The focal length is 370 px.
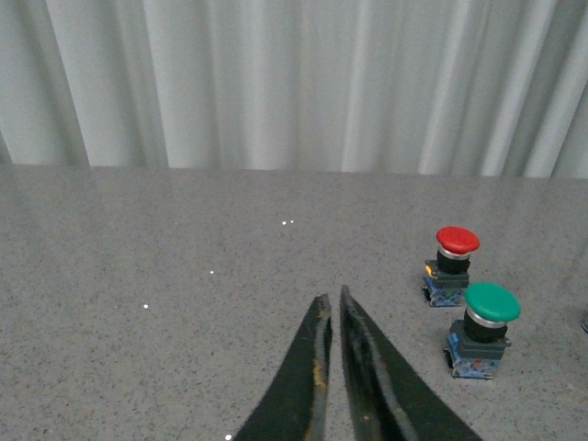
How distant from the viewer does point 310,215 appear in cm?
53.0

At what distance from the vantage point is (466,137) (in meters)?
0.653

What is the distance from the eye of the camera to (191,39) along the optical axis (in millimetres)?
583

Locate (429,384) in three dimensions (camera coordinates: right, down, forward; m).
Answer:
(0.109, 0.128, 0.293)

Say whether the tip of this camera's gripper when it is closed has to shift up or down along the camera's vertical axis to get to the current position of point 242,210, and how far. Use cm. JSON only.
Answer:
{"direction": "up", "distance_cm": 4.4}

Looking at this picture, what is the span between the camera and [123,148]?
67.6 cm

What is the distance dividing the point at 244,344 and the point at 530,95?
622 mm

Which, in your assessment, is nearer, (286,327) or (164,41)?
(286,327)

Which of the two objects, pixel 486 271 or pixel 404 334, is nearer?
pixel 404 334

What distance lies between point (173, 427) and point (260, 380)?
0.234 feet

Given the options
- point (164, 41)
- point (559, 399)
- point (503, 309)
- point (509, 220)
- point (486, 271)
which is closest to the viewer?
point (503, 309)

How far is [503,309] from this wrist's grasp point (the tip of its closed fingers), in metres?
0.216

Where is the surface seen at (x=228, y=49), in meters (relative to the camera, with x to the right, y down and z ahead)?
(-0.106, -0.287, 0.592)

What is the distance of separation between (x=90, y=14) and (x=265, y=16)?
275 mm

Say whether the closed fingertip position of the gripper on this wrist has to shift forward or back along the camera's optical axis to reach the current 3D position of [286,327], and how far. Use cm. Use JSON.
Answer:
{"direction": "forward", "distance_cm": 24.2}

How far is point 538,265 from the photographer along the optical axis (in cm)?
43.1

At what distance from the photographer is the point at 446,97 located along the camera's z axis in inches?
23.62

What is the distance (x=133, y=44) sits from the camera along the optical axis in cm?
59.7

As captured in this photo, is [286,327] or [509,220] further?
[509,220]

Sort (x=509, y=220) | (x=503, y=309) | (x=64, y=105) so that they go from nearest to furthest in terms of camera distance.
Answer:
(x=503, y=309)
(x=509, y=220)
(x=64, y=105)

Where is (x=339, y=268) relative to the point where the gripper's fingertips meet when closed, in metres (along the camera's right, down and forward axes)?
(0.044, 0.028, 0.320)

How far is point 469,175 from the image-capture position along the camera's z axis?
2.239 ft

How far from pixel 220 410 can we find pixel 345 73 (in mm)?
515

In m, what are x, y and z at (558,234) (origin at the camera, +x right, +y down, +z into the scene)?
(0.358, 0.012, 0.492)

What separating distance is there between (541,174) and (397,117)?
0.289 meters

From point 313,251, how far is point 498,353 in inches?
8.98

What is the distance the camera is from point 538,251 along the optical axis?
0.457 m
